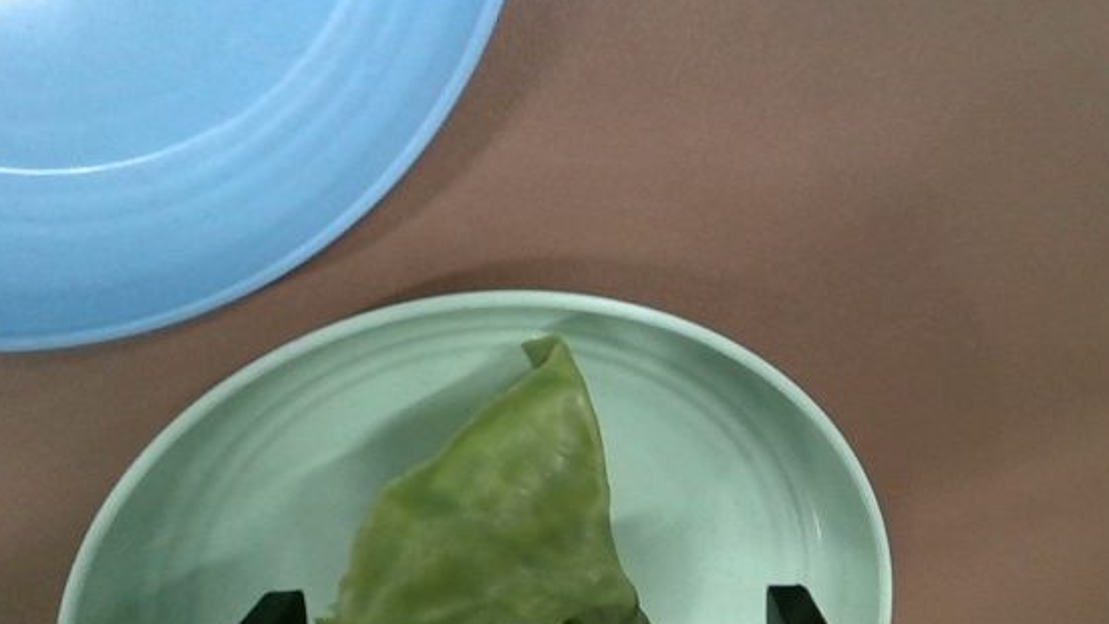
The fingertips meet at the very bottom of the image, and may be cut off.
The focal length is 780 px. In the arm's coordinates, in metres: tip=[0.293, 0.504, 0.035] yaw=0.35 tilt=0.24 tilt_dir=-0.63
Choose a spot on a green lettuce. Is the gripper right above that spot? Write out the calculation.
Green lettuce: at (496, 564)
Spot straight below the gripper: (538, 598)
Gap right in the image ≈ -0.008 m
Gap up in the image ≈ 0.020 m
Image right, in the arm's axes = (cos(yaw), sin(yaw)) = (cos(0.35), sin(0.35)) = (0.939, 0.343)
Image up, in the arm's axes = (-sin(yaw), cos(yaw)) = (-0.343, 0.939)
Move = gap right * image right + gap up * image up = -0.008 * (0.939, 0.343) + 0.020 * (-0.343, 0.939) = (-0.014, 0.016) m
Goal = tip + move = (0.293, 0.504) + (-0.014, 0.016) = (0.279, 0.520) m
Length of the move = sqrt((-0.014)^2 + 0.016^2) = 0.021 m
Lined up (within 0.02 m)? 0.021 >= 0.02, so no
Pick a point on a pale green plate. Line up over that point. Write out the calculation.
Pale green plate: at (747, 455)
Spot straight below the gripper: (538, 598)
Gap right in the image ≈ 0.055 m
Gap up in the image ≈ 0.014 m
Image right, in the arm's axes = (cos(yaw), sin(yaw)) = (cos(0.35), sin(0.35)) = (0.939, 0.343)
Image up, in the arm's axes = (-sin(yaw), cos(yaw)) = (-0.343, 0.939)
Move = gap right * image right + gap up * image up = 0.055 * (0.939, 0.343) + 0.014 * (-0.343, 0.939) = (0.047, 0.032) m
Goal = tip + move = (0.293, 0.504) + (0.047, 0.032) = (0.340, 0.536) m
Length of the move = sqrt(0.047^2 + 0.032^2) = 0.057 m
Already lined up (within 0.02 m)? 0.057 >= 0.02, so no
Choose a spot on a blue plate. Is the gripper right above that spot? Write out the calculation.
Blue plate: at (186, 71)
Spot straight below the gripper: (538, 598)
Gap right in the image ≈ -0.063 m
Gap up in the image ≈ 0.107 m
Image right, in the arm's axes = (cos(yaw), sin(yaw)) = (cos(0.35), sin(0.35)) = (0.939, 0.343)
Image up, in the arm's axes = (-sin(yaw), cos(yaw)) = (-0.343, 0.939)
Move = gap right * image right + gap up * image up = -0.063 * (0.939, 0.343) + 0.107 * (-0.343, 0.939) = (-0.096, 0.079) m
Goal = tip + move = (0.293, 0.504) + (-0.096, 0.079) = (0.197, 0.583) m
Length of the move = sqrt((-0.096)^2 + 0.079^2) = 0.124 m
Lined up (within 0.02 m)? 0.124 >= 0.02, so no
